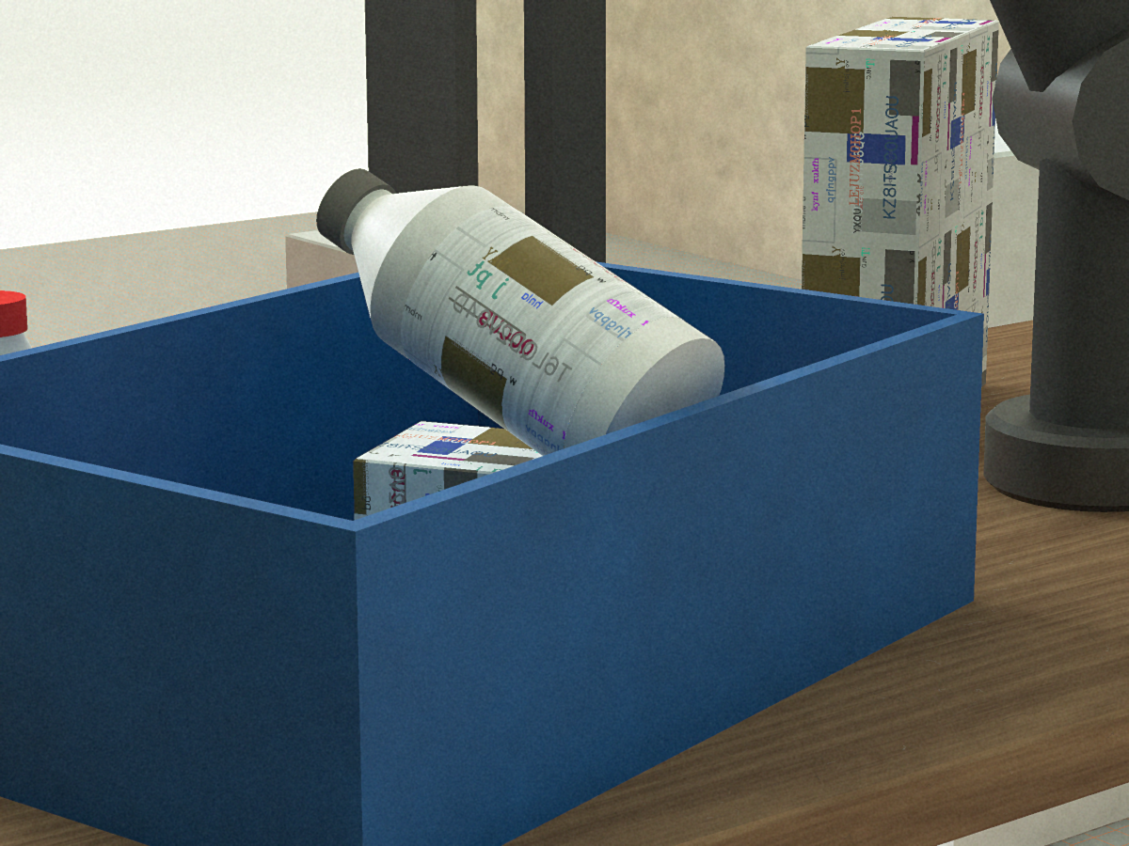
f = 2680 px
Next, the distance between the bottle at (515, 313) and point (116, 542). Use centimeters. Roughly is fine. Approximately 18 centimetres
Next, the distance between the box at (901, 163) and point (250, 822). Use centimeters. Roughly is fine. Approximately 59 centimetres
Next, the distance between point (357, 697) and point (1100, 474). Use centimeters. Roughly is fine. Approximately 53 centimetres
Next, the distance between point (1096, 32) and point (409, 100). Use centimeters. Roughly is fine. Approximately 259 centimetres
please estimate depth for the box at (901, 163)
Use centimeters. Roughly is fine. Approximately 129 centimetres
Would you say point (357, 697) sits under 30 centimetres away from the camera? No
So which is further, the bottle at (515, 313) or point (1096, 32)? Point (1096, 32)
